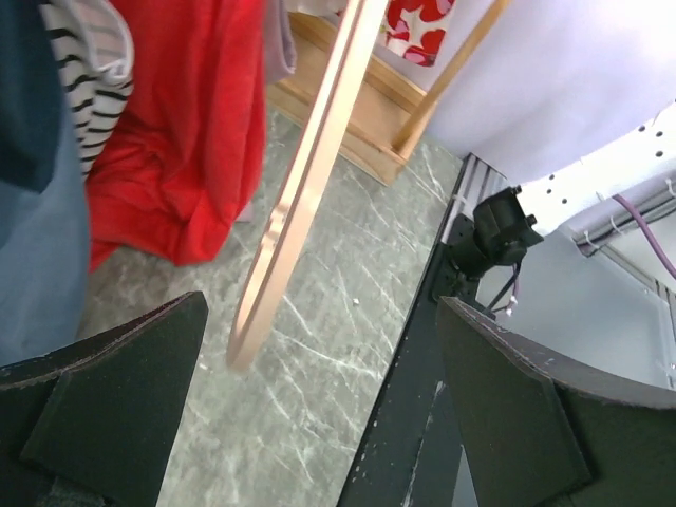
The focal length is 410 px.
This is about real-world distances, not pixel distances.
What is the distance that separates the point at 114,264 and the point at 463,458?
451 mm

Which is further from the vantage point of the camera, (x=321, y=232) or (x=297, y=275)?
(x=321, y=232)

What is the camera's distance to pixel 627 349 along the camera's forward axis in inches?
29.01

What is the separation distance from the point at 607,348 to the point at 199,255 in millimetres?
696

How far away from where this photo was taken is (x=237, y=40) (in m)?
0.272

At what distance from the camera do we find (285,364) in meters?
0.456

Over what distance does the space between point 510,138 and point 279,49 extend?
59.8cm

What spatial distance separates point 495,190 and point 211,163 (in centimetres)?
61.9

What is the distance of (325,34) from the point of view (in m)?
0.770

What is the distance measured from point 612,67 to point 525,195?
0.317 meters

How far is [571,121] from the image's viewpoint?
0.719 meters

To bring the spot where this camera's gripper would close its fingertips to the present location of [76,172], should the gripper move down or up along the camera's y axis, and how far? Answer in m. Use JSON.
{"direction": "up", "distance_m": 0.063}

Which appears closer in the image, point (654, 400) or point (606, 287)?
point (654, 400)

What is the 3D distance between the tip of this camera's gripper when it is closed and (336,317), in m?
0.368

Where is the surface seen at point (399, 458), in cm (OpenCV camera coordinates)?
(7.0, 22.4, 45.4)

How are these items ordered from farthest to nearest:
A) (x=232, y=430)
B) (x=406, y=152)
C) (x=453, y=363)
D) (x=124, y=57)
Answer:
(x=406, y=152)
(x=232, y=430)
(x=124, y=57)
(x=453, y=363)

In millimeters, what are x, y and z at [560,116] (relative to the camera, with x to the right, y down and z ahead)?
(394, -246, 721)

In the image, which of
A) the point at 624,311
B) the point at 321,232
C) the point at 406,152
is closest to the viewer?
the point at 321,232

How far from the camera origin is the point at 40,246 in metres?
0.246

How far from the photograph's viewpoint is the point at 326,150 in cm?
12.9

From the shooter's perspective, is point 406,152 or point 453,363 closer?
point 453,363

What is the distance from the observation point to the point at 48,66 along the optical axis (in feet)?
0.620

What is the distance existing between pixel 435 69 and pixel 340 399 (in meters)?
0.607

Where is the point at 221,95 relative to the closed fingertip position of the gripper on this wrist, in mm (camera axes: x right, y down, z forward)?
(-78, -134, 149)

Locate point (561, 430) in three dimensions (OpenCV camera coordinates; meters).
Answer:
(0.036, 0.028, 0.066)

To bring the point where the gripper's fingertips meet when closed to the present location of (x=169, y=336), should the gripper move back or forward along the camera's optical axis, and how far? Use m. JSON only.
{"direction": "back", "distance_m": 0.032}

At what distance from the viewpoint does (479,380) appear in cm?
10.4
